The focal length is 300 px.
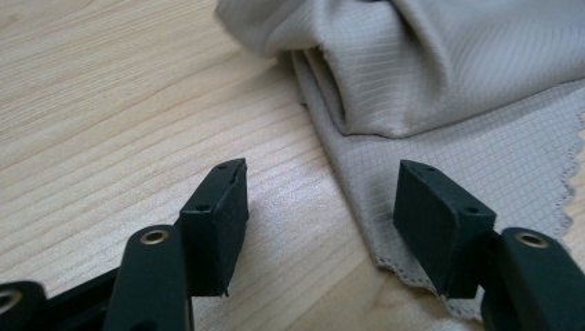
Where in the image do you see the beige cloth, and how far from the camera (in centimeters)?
(442, 104), 11.5 centimeters

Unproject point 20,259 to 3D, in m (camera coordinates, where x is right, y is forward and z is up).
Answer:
(-0.092, 0.100, -0.032)

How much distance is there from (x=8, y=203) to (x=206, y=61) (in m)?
0.10

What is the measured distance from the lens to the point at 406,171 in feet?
0.28

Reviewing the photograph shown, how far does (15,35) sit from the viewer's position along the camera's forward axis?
0.16m

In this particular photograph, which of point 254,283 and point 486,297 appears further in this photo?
point 254,283

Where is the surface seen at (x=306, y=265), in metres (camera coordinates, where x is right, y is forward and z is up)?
(0.005, 0.100, -0.033)

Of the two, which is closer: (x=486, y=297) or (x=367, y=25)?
(x=486, y=297)

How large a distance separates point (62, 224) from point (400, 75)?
0.438 ft

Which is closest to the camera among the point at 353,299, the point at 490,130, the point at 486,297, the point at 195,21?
the point at 486,297

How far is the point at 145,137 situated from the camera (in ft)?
0.41

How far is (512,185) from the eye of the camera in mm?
101

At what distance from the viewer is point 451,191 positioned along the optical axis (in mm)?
72

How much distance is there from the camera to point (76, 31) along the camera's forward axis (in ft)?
0.54

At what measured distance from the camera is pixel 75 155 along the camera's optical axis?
0.400 feet

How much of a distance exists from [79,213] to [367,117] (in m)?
0.11

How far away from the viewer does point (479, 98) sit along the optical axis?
120 mm

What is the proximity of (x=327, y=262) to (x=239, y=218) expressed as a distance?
0.115ft
